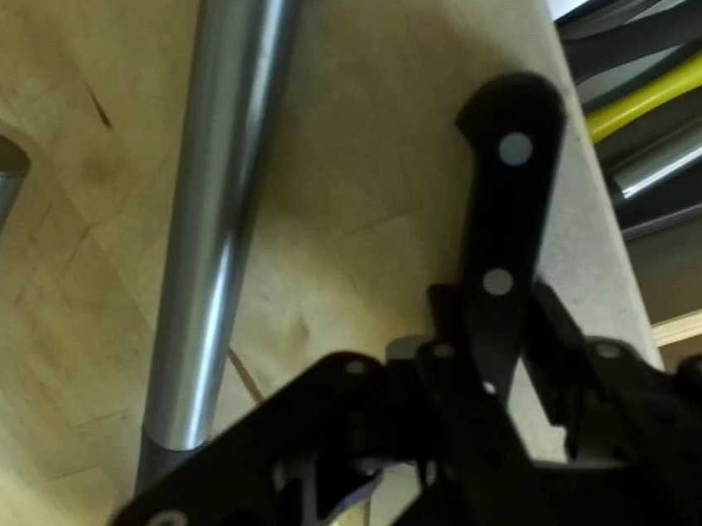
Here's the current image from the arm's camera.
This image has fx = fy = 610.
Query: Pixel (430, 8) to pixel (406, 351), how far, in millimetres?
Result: 82 millimeters
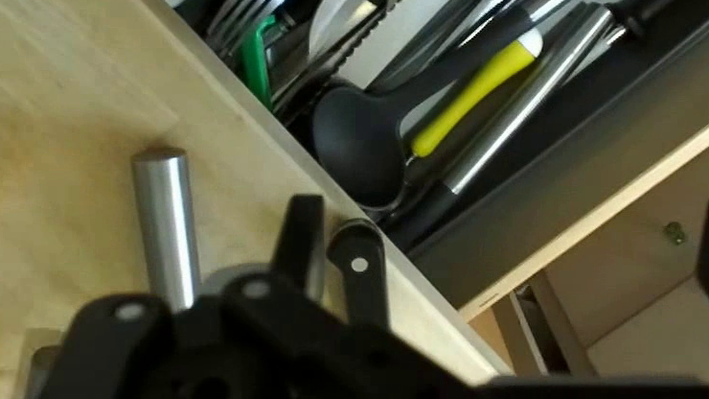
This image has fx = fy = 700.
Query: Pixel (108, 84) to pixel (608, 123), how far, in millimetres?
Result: 321 millimeters
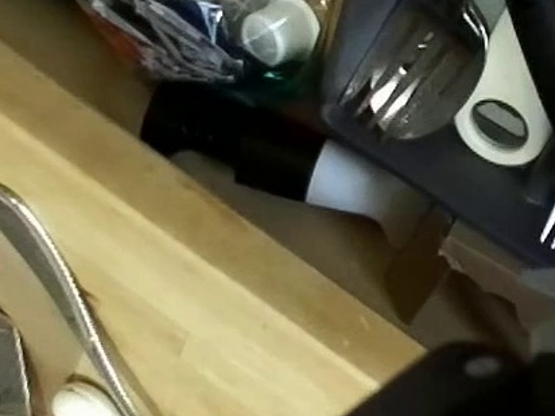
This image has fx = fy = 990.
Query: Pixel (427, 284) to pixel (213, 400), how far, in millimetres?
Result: 157 millimeters
